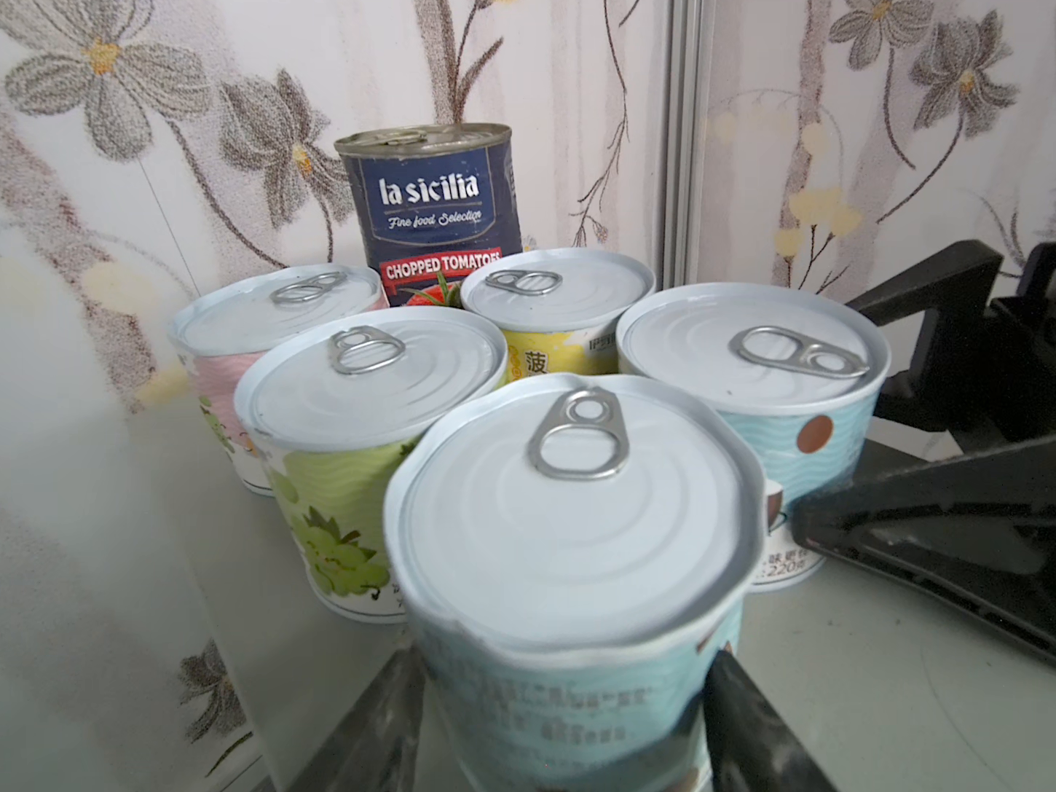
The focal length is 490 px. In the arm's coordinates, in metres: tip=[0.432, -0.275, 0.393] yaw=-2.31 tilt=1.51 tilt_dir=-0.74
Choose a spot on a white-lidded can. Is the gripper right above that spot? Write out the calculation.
White-lidded can: pixel (578, 530)
Spot straight below the gripper: (558, 668)
Gap right in the image ≈ 0.005 m
Gap up in the image ≈ 0.008 m
Image right, in the arm's axes = (cos(yaw), sin(yaw)) = (cos(-2.31), sin(-2.31)) = (-0.674, -0.739)
Image up, in the arm's axes = (-sin(yaw), cos(yaw)) = (0.739, -0.674)
Move = gap right × image right + gap up × image up = 0.005 × (-0.674, -0.739) + 0.008 × (0.739, -0.674) = (0.003, -0.009) m
Target = tip + move = (0.432, -0.275) + (0.003, -0.009) = (0.435, -0.284) m
Length of the move = √(0.003² + (-0.009)²) = 0.009 m
Lined up (within 0.02 m)? 0.009 < 0.02, so yes
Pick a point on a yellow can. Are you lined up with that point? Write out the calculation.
Yellow can: pixel (554, 296)
Spot straight below the gripper: (558, 668)
Gap right in the image ≈ 0.001 m
Gap up in the image ≈ 0.117 m
Image right, in the arm's axes = (cos(yaw), sin(yaw)) = (cos(-2.31), sin(-2.31)) = (-0.674, -0.739)
Image up, in the arm's axes = (-sin(yaw), cos(yaw)) = (0.739, -0.674)
Move = gap right × image right + gap up × image up = 0.001 × (-0.674, -0.739) + 0.117 × (0.739, -0.674) = (0.086, -0.080) m
Target = tip + move = (0.432, -0.275) + (0.086, -0.080) = (0.518, -0.355) m
Length of the move = √(0.086² + (-0.080)²) = 0.117 m
Lined up (within 0.02 m)? 0.117 ≥ 0.02, so no
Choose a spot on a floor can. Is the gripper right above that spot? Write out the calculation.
Floor can: pixel (258, 312)
Spot straight below the gripper: (558, 668)
Gap right in the image ≈ -0.110 m
Gap up in the image ≈ 0.116 m
Image right, in the arm's axes = (cos(yaw), sin(yaw)) = (cos(-2.31), sin(-2.31)) = (-0.674, -0.739)
Image up, in the arm's axes = (-sin(yaw), cos(yaw)) = (0.739, -0.674)
Move = gap right × image right + gap up × image up = -0.110 × (-0.674, -0.739) + 0.116 × (0.739, -0.674) = (0.160, 0.003) m
Target = tip + move = (0.432, -0.275) + (0.160, 0.003) = (0.592, -0.272) m
Length of the move = √(0.160² + 0.003²) = 0.160 m
Lined up (within 0.02 m)? 0.160 ≥ 0.02, so no
